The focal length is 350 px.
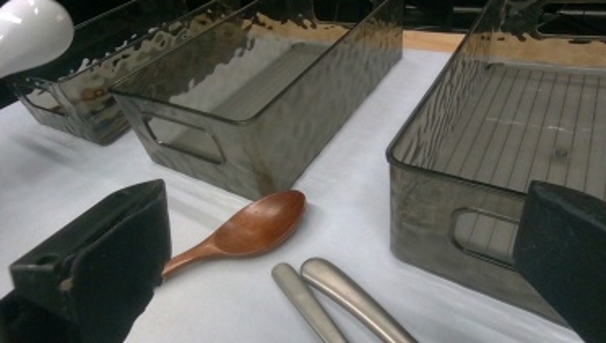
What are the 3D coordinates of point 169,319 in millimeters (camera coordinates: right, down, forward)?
(-78, 87, 207)

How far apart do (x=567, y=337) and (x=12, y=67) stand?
391 mm

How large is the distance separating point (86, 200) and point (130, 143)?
0.079 metres

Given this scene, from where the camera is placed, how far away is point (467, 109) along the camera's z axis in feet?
0.982

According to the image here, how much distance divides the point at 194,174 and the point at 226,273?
10.4cm

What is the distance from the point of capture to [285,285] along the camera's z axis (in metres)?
0.206

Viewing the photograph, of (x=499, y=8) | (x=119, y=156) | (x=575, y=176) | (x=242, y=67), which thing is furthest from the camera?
(x=242, y=67)

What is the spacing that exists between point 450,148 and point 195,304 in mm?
209

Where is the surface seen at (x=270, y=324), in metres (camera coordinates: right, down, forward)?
(-0.018, 0.084, 0.194)

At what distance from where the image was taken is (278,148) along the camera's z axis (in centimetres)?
24.2

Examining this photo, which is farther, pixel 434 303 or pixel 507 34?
pixel 507 34

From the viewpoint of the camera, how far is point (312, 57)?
434mm

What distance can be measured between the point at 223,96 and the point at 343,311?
0.277 metres

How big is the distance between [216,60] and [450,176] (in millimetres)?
295

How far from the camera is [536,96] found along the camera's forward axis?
29.8cm

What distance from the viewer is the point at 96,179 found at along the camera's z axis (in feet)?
1.065

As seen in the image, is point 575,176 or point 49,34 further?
point 49,34

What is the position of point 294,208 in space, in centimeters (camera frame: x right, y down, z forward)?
(-0.5, 2.5, 23.3)

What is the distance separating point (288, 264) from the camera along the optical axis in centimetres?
21.8

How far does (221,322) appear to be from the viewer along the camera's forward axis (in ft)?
0.654

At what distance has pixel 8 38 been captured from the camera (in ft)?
0.841

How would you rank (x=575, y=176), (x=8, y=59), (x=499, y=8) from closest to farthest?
1. (x=575, y=176)
2. (x=8, y=59)
3. (x=499, y=8)

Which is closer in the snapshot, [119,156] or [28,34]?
[28,34]
